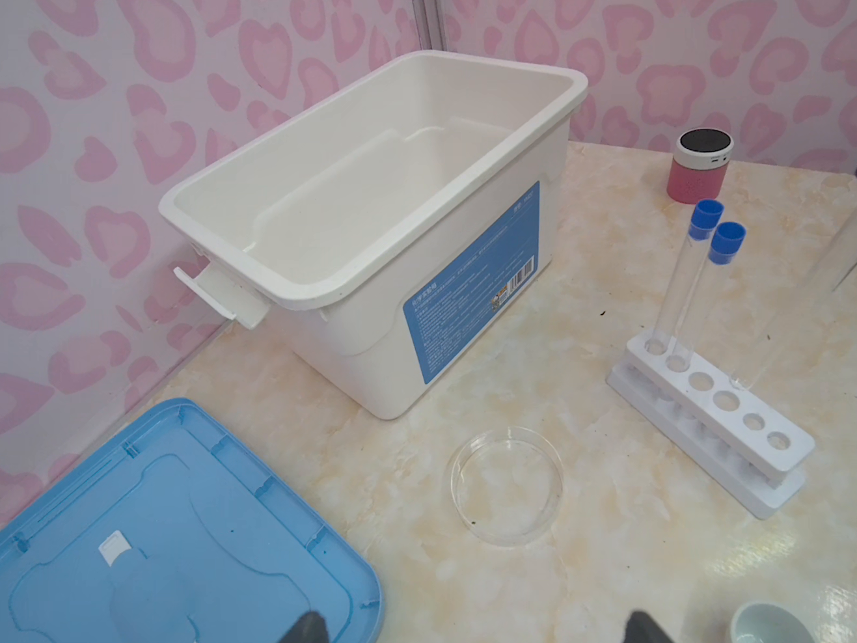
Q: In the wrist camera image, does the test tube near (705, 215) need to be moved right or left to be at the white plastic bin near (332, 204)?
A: Left.
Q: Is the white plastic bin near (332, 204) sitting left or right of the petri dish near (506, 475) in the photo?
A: Left.
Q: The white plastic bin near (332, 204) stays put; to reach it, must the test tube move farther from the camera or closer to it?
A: Farther.
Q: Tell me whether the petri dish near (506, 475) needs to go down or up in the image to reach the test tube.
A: Up.
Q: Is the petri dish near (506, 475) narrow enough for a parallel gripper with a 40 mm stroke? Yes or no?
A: No.
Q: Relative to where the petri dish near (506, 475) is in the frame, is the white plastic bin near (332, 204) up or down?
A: Up.
